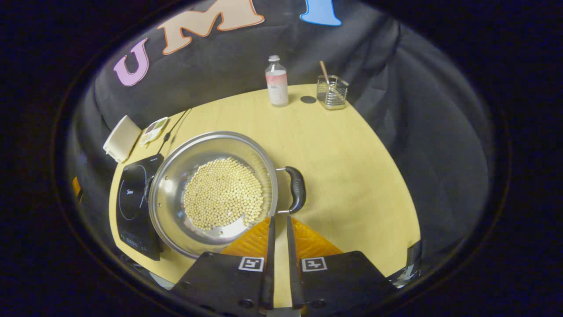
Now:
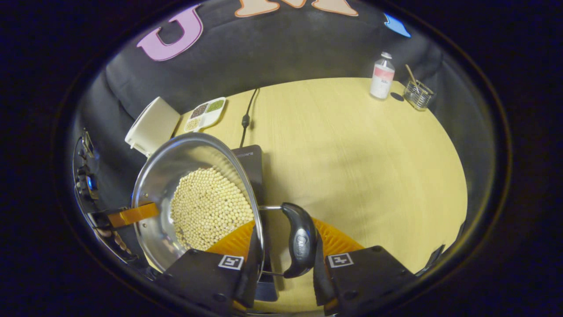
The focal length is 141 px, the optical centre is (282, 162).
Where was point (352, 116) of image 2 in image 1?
[237, 125]
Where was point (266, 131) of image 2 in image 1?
[177, 143]
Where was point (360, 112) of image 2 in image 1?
[248, 121]
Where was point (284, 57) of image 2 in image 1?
[203, 82]
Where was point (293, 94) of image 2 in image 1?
[207, 112]
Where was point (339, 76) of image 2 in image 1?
[255, 90]
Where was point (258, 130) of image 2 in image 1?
[174, 143]
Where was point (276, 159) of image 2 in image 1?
hidden
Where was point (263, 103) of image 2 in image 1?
[186, 121]
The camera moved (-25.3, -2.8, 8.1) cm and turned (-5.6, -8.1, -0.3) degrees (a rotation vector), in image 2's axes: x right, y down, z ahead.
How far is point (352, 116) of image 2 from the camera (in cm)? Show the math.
In image 1: (237, 125)
Lens distortion: too large to triangulate
Depth by eye ≈ 30.9 cm
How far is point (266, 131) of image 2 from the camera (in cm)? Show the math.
In image 1: (177, 143)
Lens distortion: too large to triangulate
Depth by eye ≈ 32.6 cm
